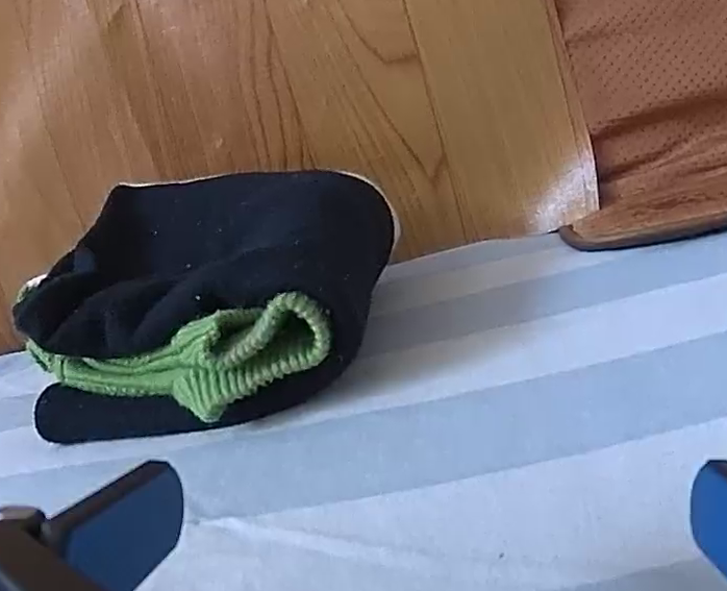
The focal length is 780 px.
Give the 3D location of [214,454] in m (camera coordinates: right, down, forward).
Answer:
(-0.060, 0.064, 0.303)

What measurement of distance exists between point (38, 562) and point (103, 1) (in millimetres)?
487

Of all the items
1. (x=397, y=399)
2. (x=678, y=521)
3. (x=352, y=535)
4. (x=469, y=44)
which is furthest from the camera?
(x=469, y=44)

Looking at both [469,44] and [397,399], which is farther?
[469,44]

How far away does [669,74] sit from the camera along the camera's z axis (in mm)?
462

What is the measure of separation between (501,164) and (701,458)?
322mm

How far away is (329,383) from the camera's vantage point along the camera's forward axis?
32.2 cm

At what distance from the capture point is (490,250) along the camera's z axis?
1.582 ft

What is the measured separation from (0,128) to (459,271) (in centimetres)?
34.3

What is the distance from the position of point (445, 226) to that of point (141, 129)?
8.63 inches

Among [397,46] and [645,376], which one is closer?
[645,376]

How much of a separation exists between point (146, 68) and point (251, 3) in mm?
85

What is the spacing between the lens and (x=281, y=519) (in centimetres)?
24.5

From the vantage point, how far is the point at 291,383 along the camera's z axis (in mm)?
317

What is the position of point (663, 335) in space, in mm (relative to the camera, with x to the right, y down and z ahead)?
(117, 16, 287)

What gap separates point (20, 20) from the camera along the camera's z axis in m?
0.488

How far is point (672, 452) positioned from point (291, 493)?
0.414 feet

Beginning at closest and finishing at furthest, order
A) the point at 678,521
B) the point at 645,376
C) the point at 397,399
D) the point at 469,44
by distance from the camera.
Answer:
the point at 678,521
the point at 645,376
the point at 397,399
the point at 469,44

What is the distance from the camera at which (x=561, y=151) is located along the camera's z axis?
0.488 metres

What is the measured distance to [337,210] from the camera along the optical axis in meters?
0.368

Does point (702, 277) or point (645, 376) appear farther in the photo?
point (702, 277)

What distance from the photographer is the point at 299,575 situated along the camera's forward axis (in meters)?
0.214

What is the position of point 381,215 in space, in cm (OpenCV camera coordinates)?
(0.9, -4.3, 41.1)
